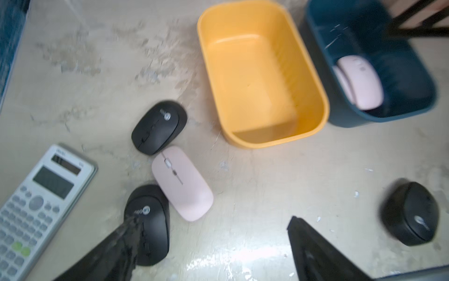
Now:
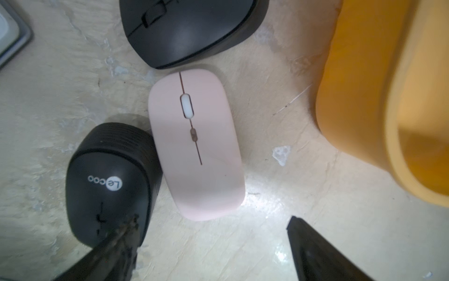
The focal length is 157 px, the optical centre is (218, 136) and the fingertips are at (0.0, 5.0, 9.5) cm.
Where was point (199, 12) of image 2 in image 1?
[161, 129]
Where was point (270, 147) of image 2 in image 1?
[216, 165]
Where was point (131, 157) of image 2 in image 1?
[151, 195]
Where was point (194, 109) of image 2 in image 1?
[171, 162]
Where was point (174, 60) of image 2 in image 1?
[157, 149]
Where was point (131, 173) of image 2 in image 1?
[152, 201]
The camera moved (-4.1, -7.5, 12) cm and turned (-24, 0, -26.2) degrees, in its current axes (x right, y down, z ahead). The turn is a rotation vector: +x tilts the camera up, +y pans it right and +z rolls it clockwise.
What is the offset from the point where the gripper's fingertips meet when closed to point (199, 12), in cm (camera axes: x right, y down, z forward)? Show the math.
Same point in image 1: (161, 129)
Lens distortion: small
Corrected for the turn = (161, 129) rotated by (24, 0, 26.2) degrees = (179, 30)
Disparity in x = 179 - 199 = -20 px
Pixels from centre = 179 - 218 = -39 px
Depth = (focal length * move right - pixels from centre * move ahead) / disparity = (157 * (-4.1) - (-39) * 12) / (-20) = (-643.7 - (-468)) / (-20) = -175.7 / (-20) = 8.8 cm
Right of the camera ~ -1.1 cm
Down from the camera ~ -6.5 cm
From the fingertips = (right, down, depth) - fingertips = (-1.1, -6.5, 8.8) - (0.0, 5.0, 9.5) = (-1.1, -11.5, -0.7) cm
Between the fingers? no
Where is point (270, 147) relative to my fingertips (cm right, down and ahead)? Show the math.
Same point in image 1: (216, 165)
Lens distortion: small
Corrected for the turn = (216, 165) rotated by (24, 0, 26.2) degrees = (218, 97)
Disparity in x = 218 - 270 = -52 px
Pixels from centre = 218 - 218 = 0 px
Depth = (focal length * move right - pixels from centre * move ahead) / disparity = (157 * (-4.1) - 0 * 12) / (-52) = (-643.7 - 0) / (-52) = -643.7 / (-52) = 12.4 cm
Right of the camera = (x - centre x) * depth / focal length = (270 - 218) * 12.4 / 157 = 4.1 cm
Down from the camera = (y - centre y) * depth / focal length = (147 - 136) * 12.4 / 157 = 0.9 cm
From the fingertips = (right, down, depth) - fingertips = (4.1, 0.9, 12.4) - (0.0, 5.0, 9.5) = (4.1, -4.1, 2.9) cm
Between the fingers? no
